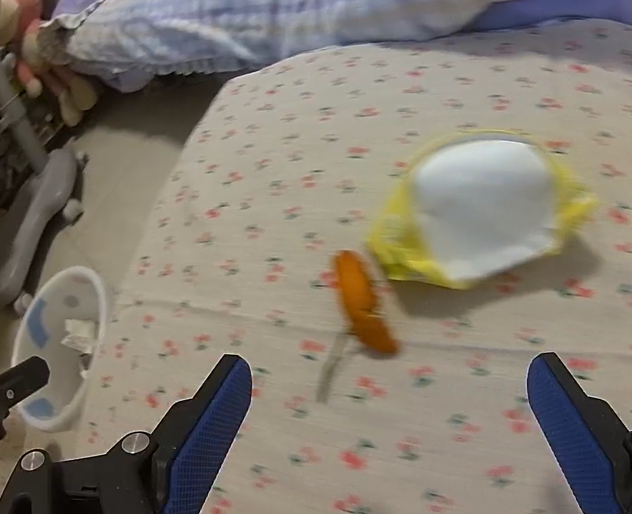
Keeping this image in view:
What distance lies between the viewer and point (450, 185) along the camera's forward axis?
187mm

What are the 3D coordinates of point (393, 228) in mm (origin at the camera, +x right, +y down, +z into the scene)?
(38, -14, 198)

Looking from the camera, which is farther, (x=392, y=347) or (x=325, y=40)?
(x=325, y=40)

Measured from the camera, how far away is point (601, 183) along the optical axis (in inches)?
8.50

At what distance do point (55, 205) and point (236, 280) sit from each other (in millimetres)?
1100

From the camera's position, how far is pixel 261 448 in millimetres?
217

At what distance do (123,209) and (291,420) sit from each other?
3.137ft

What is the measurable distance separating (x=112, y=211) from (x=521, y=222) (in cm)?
108.2

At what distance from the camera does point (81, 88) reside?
132.3 centimetres

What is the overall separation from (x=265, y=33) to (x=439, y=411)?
0.542 m

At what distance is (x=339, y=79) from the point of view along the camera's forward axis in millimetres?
374

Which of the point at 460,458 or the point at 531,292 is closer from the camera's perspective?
the point at 460,458

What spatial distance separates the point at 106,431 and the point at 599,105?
1.534ft

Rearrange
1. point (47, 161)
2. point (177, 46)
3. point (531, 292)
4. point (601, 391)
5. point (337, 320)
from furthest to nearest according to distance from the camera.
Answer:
point (47, 161)
point (177, 46)
point (337, 320)
point (531, 292)
point (601, 391)

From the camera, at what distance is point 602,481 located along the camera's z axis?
0.182 feet

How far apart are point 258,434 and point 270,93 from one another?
0.331m

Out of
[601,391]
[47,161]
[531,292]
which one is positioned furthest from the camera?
[47,161]

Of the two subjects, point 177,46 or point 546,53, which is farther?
point 177,46

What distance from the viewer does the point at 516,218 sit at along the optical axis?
0.184 meters

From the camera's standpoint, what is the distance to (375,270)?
25.0 centimetres

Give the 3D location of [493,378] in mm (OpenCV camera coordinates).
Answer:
(89, 64, 188)

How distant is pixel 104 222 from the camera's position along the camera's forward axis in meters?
1.016

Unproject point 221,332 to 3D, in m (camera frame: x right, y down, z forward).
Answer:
(-0.065, 0.050, 0.270)
